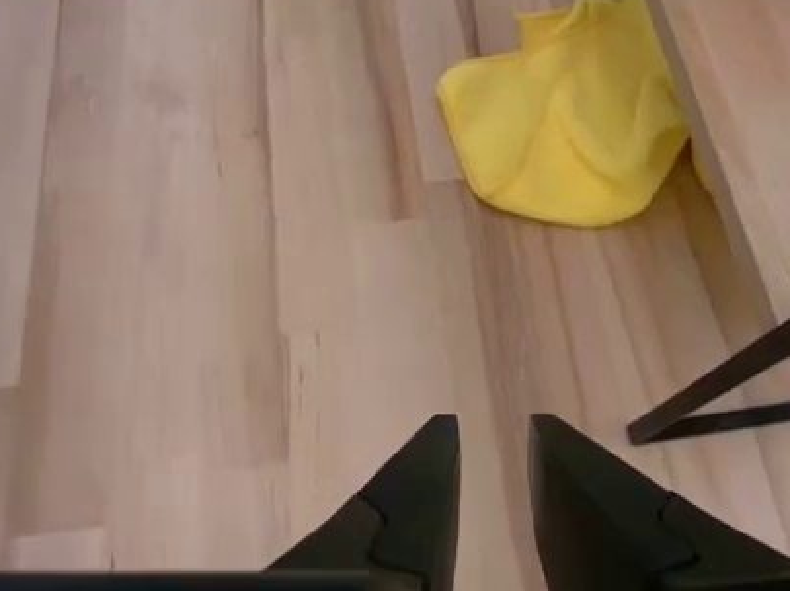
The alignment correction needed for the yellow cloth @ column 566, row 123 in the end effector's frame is 6.9 cm to the right and 3.6 cm up.
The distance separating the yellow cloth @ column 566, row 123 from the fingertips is 34.3 cm.
